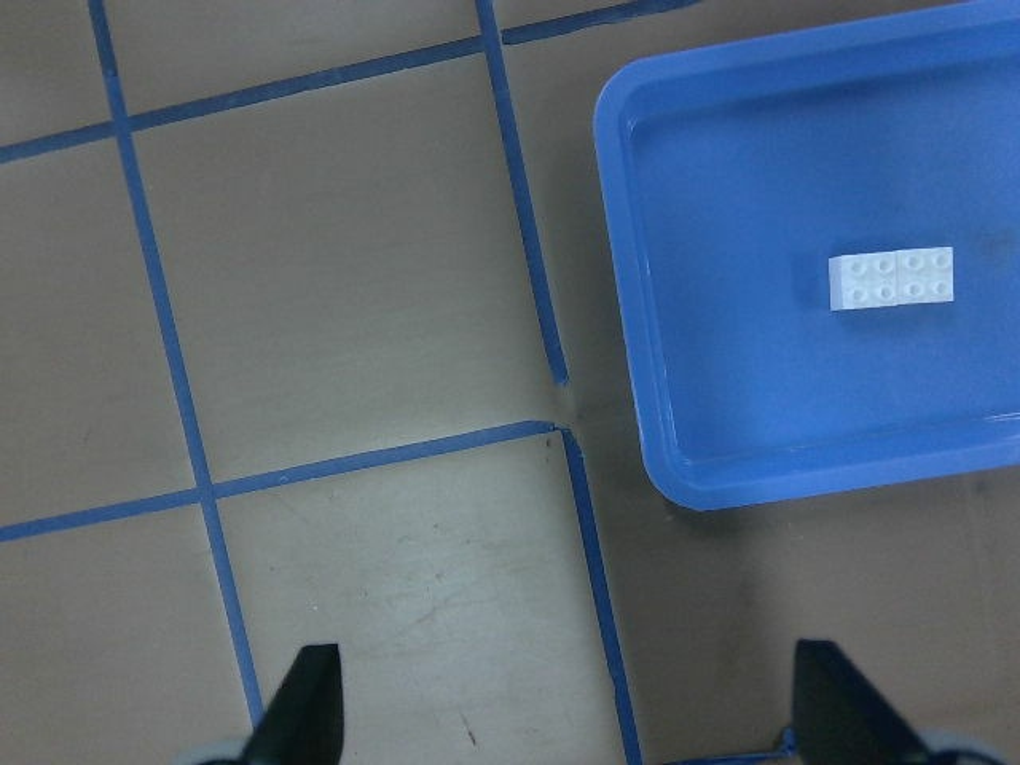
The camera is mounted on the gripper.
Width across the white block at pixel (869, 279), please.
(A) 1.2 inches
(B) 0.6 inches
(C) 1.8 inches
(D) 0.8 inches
A
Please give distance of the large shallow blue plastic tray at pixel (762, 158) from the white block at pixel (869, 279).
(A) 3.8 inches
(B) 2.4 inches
A
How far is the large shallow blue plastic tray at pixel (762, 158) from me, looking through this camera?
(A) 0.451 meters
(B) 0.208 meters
A
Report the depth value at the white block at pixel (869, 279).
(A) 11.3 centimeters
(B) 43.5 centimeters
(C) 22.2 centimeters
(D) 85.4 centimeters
B
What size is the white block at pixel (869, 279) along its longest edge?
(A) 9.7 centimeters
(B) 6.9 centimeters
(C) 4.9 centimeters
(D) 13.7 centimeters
B
